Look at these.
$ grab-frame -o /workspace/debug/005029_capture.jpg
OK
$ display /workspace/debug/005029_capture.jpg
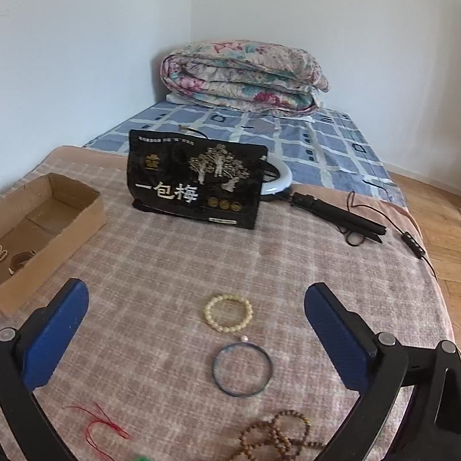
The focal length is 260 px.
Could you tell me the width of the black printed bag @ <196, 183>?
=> about 5.6 inches
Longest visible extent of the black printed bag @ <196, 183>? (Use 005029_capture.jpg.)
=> about 9.2 inches
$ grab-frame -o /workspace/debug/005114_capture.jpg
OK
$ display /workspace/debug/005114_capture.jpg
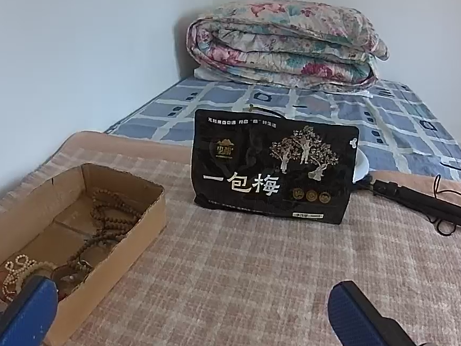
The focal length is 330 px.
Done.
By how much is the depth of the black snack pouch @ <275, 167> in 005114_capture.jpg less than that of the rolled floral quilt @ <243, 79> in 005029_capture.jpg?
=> 22.4 inches
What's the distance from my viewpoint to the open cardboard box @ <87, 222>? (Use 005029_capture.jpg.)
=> about 15.6 inches
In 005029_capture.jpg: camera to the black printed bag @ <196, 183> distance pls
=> about 17.2 inches
